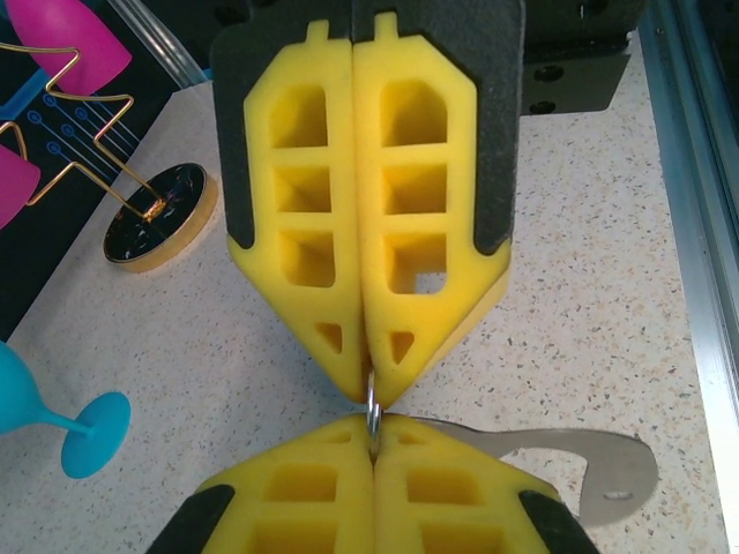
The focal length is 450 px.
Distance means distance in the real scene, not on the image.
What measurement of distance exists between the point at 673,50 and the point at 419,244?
0.42 m

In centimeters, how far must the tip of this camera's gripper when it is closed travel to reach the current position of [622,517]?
18.8

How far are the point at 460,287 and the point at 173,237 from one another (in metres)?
0.48

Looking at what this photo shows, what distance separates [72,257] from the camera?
1.984 feet

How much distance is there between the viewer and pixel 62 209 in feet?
2.07

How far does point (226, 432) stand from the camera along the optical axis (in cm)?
33.8

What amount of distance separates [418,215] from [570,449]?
21.8cm

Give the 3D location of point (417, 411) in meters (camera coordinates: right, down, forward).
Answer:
(0.030, 0.086, 0.285)

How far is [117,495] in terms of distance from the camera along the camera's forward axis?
0.35 m

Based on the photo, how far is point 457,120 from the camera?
0.222 ft

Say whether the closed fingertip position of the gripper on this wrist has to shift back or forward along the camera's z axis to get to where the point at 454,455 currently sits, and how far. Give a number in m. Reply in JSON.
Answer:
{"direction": "back", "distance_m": 0.020}

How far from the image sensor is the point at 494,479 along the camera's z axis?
66 millimetres

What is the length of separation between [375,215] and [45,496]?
1.497 ft

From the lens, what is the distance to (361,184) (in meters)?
0.07

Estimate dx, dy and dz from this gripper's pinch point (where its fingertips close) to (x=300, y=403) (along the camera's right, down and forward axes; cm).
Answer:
(-5.1, 5.8, 23.2)

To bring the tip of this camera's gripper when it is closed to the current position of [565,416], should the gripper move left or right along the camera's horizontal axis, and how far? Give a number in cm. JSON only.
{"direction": "right", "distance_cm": 10.7}

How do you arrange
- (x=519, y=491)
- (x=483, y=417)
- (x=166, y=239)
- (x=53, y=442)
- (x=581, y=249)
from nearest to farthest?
(x=519, y=491), (x=483, y=417), (x=581, y=249), (x=53, y=442), (x=166, y=239)

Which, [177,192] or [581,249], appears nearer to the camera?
[581,249]

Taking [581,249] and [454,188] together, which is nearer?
[454,188]

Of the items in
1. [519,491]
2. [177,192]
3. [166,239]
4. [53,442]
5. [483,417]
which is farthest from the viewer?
[177,192]

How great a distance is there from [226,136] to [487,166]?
45 millimetres

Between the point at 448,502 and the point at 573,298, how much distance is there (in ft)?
0.79

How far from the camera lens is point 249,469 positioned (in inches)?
2.72

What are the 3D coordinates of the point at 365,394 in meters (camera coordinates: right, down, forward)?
(-0.001, 0.022, 0.082)

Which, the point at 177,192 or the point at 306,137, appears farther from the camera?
the point at 177,192

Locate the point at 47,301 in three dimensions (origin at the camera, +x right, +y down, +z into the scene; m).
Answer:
(-0.409, 0.032, 0.565)

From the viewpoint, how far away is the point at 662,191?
0.977 ft
